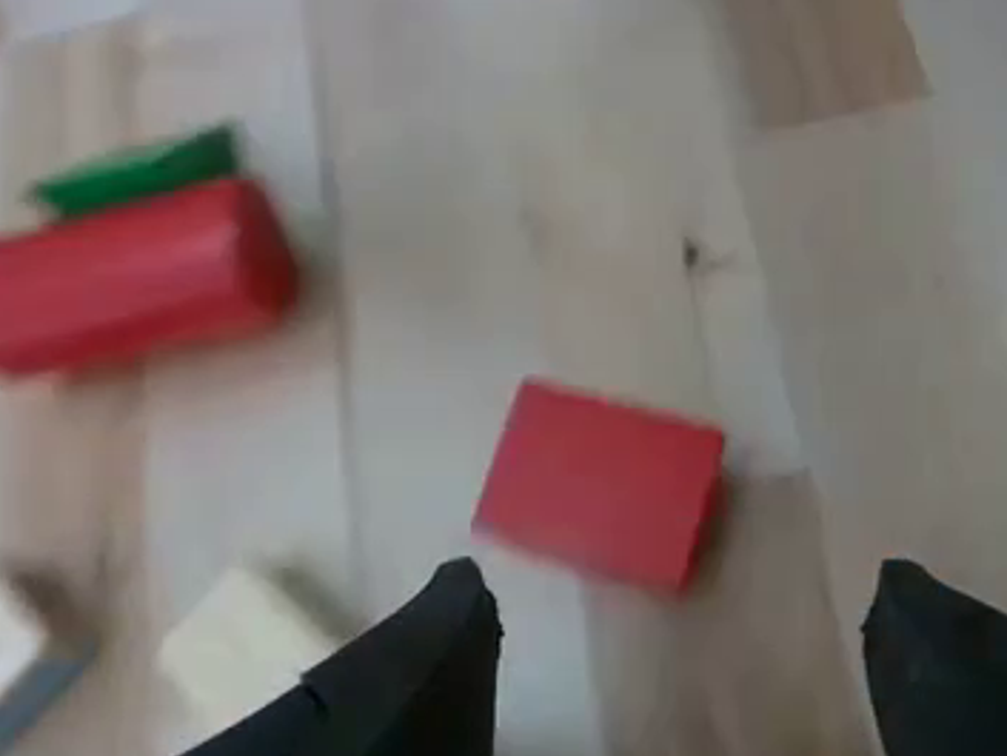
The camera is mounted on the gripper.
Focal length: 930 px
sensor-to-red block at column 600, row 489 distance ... 159 millimetres.
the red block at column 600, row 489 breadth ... 39 millimetres.
